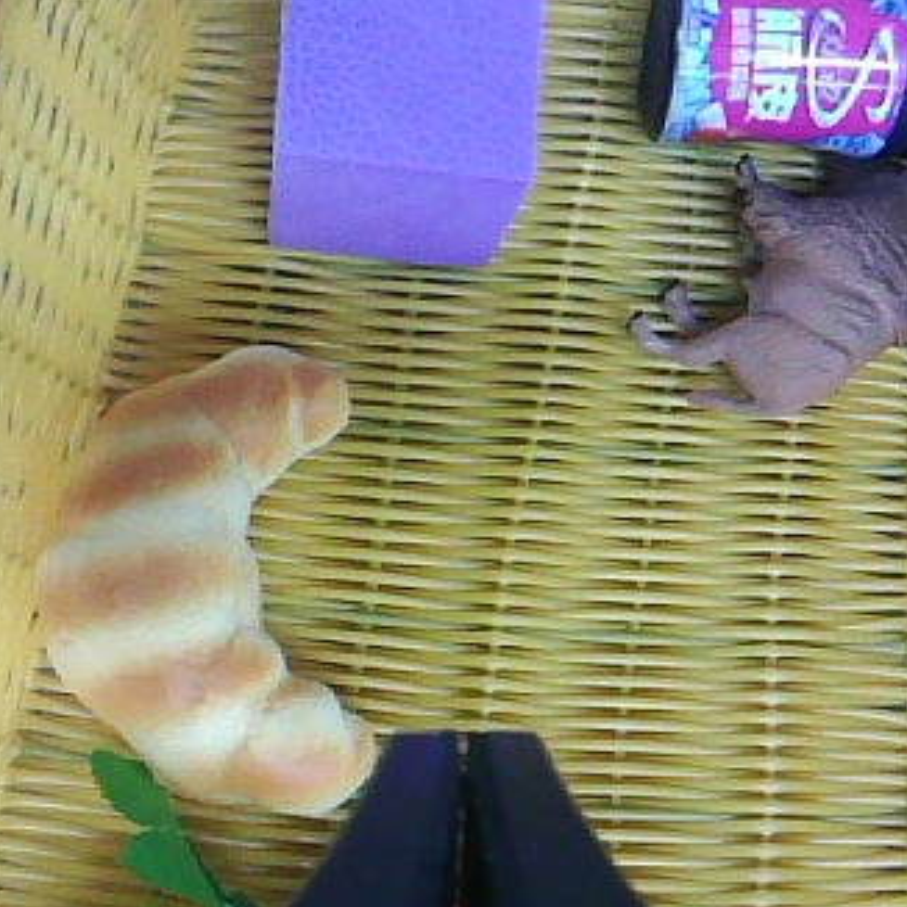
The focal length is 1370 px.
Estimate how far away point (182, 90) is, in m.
0.372
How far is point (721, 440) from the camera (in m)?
0.361
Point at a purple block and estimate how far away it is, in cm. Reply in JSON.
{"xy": [410, 51], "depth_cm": 31.7}
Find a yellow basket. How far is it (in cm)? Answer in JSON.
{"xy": [869, 669], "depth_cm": 34.7}
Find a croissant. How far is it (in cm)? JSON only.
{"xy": [157, 641], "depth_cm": 29.6}
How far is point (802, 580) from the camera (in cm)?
35.3
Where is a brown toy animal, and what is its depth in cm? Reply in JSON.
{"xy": [844, 265], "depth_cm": 34.7}
